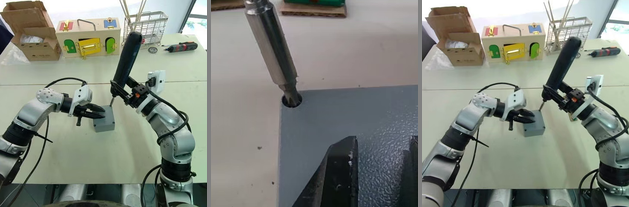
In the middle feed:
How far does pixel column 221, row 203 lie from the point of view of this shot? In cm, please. 14.7 centimetres.
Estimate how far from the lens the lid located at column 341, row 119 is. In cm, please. 10.8 centimetres.
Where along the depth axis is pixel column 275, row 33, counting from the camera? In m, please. 0.094 metres.
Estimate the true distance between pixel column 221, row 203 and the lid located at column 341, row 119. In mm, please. 80 millimetres.
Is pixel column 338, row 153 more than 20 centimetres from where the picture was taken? No.
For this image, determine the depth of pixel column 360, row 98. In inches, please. 4.5 inches.
